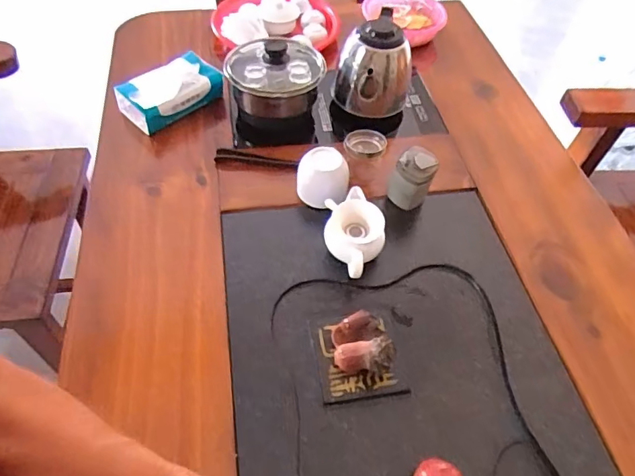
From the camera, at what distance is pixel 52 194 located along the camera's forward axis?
4.109 feet

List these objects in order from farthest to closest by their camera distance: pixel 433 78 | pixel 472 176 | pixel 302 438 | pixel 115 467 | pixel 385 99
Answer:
pixel 433 78 > pixel 385 99 > pixel 472 176 > pixel 302 438 > pixel 115 467

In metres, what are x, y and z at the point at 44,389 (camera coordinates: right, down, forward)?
(-0.204, 0.112, 0.366)

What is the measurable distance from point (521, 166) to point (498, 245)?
202 mm

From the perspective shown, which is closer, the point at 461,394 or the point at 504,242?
the point at 461,394

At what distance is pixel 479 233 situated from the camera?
69.8 centimetres

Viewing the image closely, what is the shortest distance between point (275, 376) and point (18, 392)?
10.99 inches

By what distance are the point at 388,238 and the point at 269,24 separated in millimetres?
546

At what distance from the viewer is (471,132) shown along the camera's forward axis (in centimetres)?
84.2

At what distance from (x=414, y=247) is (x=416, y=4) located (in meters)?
0.611

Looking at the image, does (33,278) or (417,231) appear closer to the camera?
(417,231)

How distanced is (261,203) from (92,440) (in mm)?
427

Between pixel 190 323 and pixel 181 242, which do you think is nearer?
pixel 190 323

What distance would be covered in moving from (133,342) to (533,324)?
489mm

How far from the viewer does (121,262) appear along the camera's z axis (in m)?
0.642

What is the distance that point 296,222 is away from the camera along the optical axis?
2.293ft

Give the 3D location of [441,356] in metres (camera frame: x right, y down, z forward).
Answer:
(0.151, 0.141, 0.603)

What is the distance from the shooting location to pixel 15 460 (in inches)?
13.68

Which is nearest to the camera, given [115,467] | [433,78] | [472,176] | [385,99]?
[115,467]

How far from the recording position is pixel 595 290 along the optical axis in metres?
0.656

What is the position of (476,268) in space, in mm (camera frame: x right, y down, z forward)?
(216, 39, 668)

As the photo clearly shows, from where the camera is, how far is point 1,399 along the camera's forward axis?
346 mm

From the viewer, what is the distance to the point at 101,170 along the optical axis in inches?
29.18
